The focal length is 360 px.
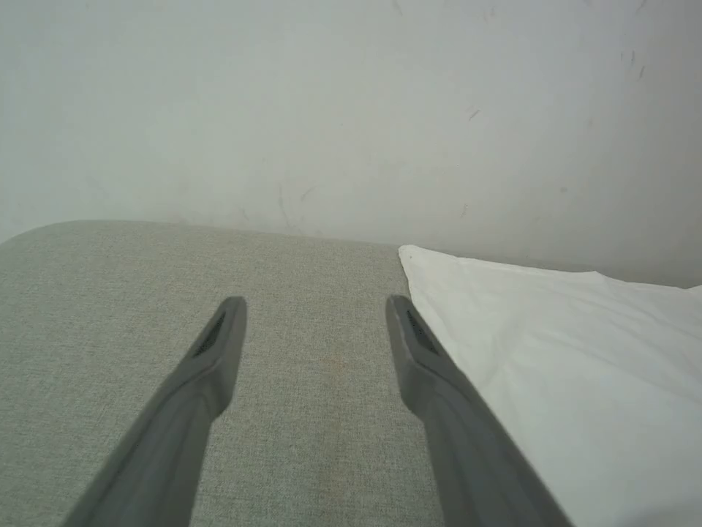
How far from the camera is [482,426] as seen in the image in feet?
0.22

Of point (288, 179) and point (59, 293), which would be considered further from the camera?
point (288, 179)

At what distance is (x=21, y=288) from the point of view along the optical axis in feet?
0.92

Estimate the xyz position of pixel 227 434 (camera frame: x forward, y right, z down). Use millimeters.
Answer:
(192, -67, 93)

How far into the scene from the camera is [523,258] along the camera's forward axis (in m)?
0.58

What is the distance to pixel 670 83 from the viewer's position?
1.387 feet

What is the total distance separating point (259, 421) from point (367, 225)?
1.253 feet

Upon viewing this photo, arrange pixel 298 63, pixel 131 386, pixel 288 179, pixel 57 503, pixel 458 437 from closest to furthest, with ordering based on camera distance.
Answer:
pixel 458 437 < pixel 57 503 < pixel 131 386 < pixel 298 63 < pixel 288 179

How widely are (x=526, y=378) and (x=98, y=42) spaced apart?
0.56 m

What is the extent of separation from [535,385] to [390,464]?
11.6cm

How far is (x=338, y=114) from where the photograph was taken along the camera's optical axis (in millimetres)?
448

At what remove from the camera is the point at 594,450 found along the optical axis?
20.8 centimetres

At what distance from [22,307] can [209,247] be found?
15.8cm

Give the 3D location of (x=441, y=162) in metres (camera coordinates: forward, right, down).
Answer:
(0.485, 0.119, -0.135)

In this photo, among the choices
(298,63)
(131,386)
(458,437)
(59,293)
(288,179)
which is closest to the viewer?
(458,437)

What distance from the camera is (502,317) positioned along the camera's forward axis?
0.30 metres

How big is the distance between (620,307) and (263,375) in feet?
1.05

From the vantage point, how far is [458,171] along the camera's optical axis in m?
0.49

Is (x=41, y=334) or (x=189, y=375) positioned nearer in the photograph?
(x=189, y=375)

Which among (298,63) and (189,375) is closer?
(189,375)

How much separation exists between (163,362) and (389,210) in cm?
37.8

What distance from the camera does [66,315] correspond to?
0.842 feet

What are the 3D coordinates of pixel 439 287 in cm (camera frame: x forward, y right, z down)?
(33.2, 7.9, 2.2)
